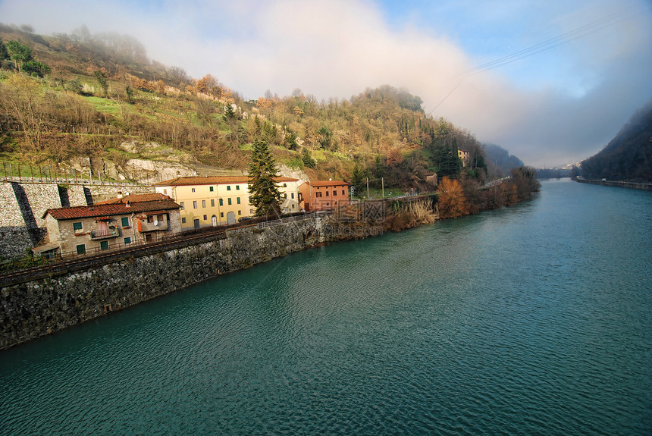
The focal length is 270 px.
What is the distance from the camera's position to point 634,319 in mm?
14883

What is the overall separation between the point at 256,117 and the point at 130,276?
57.7 m

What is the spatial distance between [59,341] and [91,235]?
9.43 m

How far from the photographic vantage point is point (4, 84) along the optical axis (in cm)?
3900

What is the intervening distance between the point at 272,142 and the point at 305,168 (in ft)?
37.0

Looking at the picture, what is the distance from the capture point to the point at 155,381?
12.5 metres

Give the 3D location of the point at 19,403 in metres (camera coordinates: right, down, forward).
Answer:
(-13.18, 7.95, 11.42)

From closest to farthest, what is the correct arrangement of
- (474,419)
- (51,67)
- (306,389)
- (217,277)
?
(474,419)
(306,389)
(217,277)
(51,67)

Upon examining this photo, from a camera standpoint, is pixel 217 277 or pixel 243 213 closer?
pixel 217 277

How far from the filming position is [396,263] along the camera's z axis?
89.2 feet

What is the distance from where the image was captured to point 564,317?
15.6 meters

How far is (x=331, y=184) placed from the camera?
49781 millimetres

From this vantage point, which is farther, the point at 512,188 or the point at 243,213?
the point at 512,188

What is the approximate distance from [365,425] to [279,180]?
36768 mm

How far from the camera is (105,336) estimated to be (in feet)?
52.9

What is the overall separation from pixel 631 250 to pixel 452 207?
27.9 meters

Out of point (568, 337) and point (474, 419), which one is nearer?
point (474, 419)

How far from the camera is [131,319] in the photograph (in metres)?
18.0

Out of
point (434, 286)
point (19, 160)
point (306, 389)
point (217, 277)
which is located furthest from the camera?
point (19, 160)

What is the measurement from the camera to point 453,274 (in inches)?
912

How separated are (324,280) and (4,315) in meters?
20.0

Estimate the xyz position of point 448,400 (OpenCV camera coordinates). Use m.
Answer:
(4.85, 7.24, 10.53)

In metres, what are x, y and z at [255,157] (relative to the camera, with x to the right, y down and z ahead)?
(-9.25, -7.91, 34.66)
